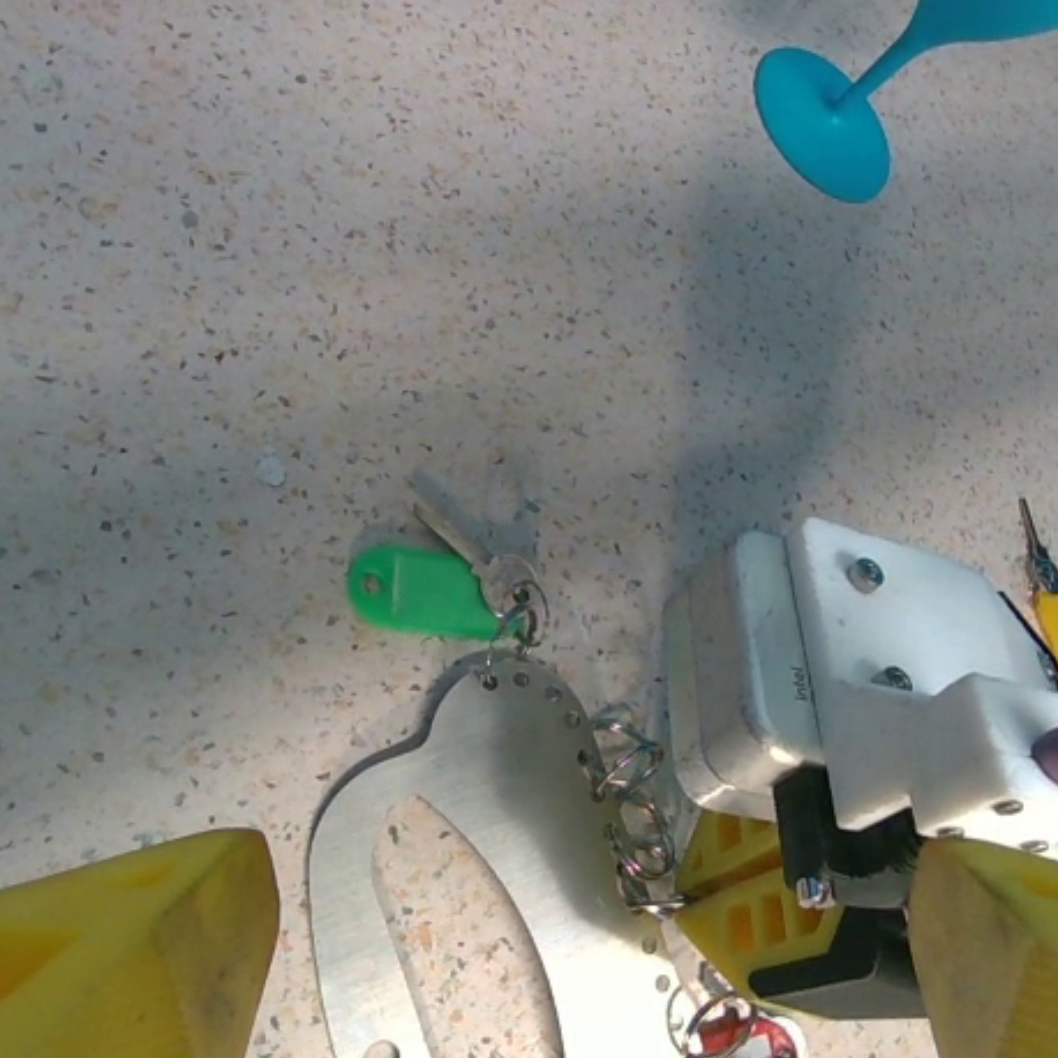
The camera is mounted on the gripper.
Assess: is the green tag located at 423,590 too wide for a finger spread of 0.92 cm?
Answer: Yes
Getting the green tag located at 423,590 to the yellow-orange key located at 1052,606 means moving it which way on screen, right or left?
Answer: right
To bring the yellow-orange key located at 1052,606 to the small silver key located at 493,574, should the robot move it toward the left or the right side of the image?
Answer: left
